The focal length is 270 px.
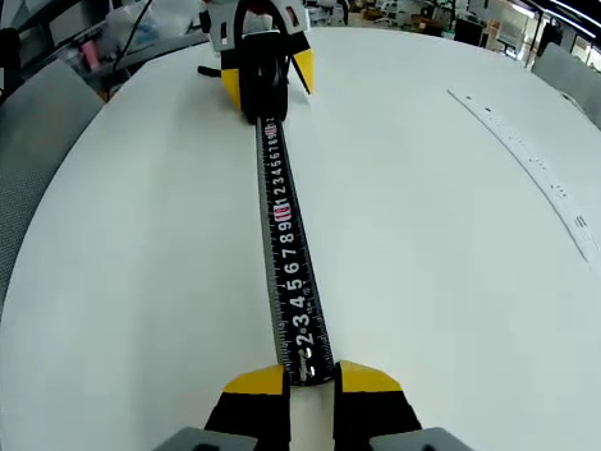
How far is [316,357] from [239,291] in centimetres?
6.1

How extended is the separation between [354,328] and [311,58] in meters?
0.26

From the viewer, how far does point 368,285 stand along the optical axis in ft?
0.49

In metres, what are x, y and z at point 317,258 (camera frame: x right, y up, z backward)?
(0.010, -0.020, -0.163)

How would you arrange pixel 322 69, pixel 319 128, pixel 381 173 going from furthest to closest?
pixel 322 69 → pixel 319 128 → pixel 381 173

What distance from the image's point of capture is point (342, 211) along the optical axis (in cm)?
18.4

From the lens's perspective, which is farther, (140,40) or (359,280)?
(140,40)

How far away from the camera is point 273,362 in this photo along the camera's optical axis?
126mm

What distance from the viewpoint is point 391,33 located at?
55.5 centimetres

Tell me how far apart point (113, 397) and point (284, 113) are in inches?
10.72

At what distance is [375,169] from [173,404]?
21.6 centimetres

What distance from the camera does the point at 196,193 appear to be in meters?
0.20

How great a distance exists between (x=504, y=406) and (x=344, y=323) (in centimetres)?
11.3

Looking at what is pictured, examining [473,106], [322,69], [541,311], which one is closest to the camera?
[541,311]

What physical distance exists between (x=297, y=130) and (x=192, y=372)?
8.52 inches

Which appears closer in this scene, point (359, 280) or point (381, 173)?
point (359, 280)

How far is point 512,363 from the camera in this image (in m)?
0.11

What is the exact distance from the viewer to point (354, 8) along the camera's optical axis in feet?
12.75

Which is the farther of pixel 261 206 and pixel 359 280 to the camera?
pixel 261 206

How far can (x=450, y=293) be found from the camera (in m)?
0.14

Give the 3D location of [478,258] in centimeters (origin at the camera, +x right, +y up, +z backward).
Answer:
(12.1, -2.2, -15.5)

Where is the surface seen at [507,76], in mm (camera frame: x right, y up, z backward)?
(486, 372, -434)

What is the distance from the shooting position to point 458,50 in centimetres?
52.0
